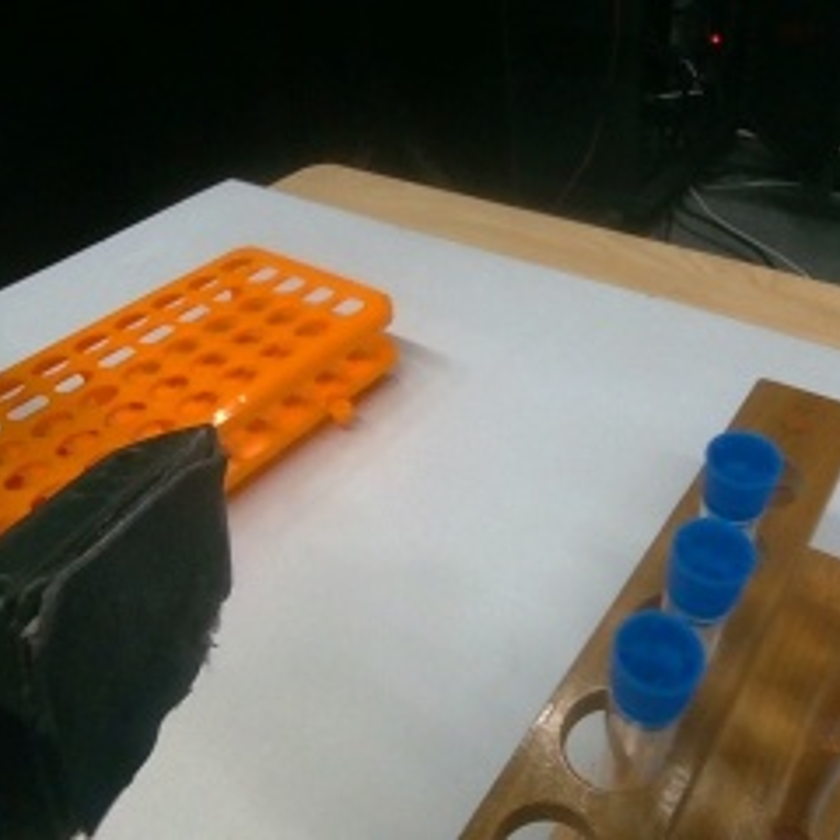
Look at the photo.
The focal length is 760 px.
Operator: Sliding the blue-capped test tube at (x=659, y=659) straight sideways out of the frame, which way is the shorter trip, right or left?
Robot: right
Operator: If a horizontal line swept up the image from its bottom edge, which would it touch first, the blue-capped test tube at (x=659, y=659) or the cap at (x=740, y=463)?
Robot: the blue-capped test tube
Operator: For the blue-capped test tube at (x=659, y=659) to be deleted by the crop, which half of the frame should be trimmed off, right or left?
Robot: right
